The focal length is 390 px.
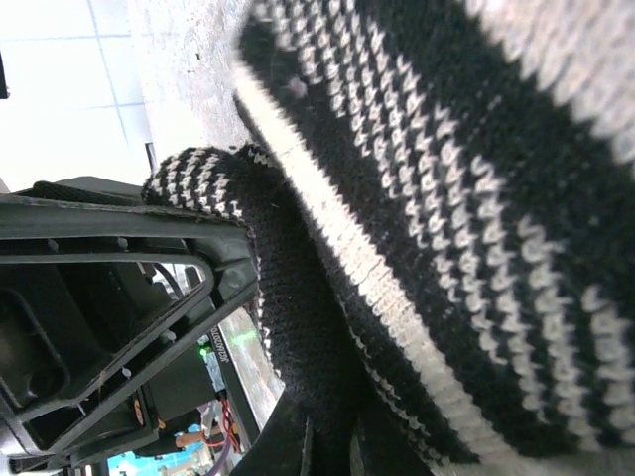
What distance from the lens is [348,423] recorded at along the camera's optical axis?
0.076 m

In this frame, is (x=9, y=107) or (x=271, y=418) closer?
(x=271, y=418)

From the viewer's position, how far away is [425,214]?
0.064 meters

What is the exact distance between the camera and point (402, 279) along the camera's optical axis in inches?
2.82

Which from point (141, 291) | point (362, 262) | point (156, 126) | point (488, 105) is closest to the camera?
point (488, 105)

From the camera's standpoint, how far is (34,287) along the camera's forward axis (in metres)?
0.099

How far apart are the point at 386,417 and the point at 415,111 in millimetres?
51

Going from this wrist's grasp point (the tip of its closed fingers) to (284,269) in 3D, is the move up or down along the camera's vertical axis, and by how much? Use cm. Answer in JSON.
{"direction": "up", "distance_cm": 2.8}

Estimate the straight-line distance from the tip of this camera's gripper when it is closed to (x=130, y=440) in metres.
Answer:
0.276

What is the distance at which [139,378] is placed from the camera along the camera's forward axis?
0.317 ft

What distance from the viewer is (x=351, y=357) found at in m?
0.083

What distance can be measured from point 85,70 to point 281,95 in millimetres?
441

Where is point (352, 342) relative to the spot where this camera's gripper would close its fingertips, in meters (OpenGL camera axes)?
(0.005, 0.012, 0.010)

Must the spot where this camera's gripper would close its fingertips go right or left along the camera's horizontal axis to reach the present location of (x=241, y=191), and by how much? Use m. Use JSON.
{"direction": "left", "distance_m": 0.021}

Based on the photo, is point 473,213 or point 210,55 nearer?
point 473,213

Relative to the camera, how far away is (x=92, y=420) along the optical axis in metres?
0.100

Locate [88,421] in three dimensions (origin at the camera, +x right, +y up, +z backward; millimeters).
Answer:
(-60, -48, -100)

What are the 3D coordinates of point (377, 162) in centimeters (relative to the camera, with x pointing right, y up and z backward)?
(1.0, 1.4, -7.0)

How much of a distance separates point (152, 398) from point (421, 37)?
353 mm

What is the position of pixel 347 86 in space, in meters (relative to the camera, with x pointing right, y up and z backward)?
(0.005, 0.028, -0.072)

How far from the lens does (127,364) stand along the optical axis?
0.318 ft

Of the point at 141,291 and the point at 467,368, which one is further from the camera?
the point at 141,291

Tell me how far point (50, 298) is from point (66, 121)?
1.440 feet

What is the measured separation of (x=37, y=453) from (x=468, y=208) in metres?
0.117

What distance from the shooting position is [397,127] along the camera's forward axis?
2.57 inches

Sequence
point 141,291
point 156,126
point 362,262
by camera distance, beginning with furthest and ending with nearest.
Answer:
point 156,126 > point 141,291 > point 362,262

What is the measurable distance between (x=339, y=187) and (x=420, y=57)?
0.029m
